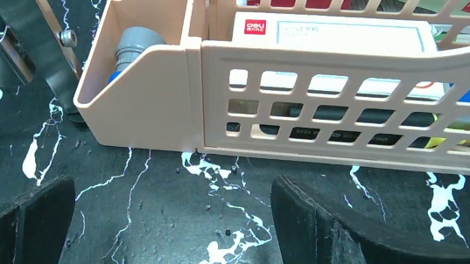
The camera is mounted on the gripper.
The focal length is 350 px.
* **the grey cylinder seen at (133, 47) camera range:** 210 mm
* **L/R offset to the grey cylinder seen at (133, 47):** 26 mm left
